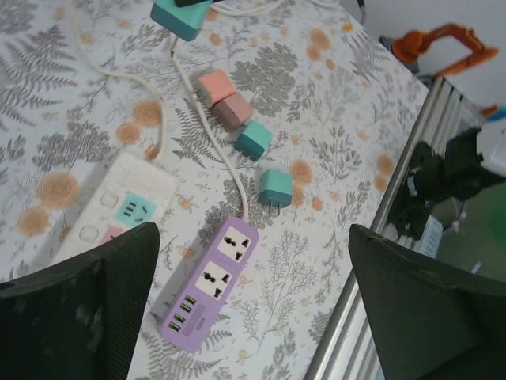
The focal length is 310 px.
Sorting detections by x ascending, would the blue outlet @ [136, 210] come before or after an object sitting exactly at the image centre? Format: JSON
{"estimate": "before"}
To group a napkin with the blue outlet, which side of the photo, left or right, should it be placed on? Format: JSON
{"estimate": "left"}
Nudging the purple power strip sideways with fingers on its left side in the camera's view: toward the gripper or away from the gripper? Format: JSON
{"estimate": "toward the gripper"}
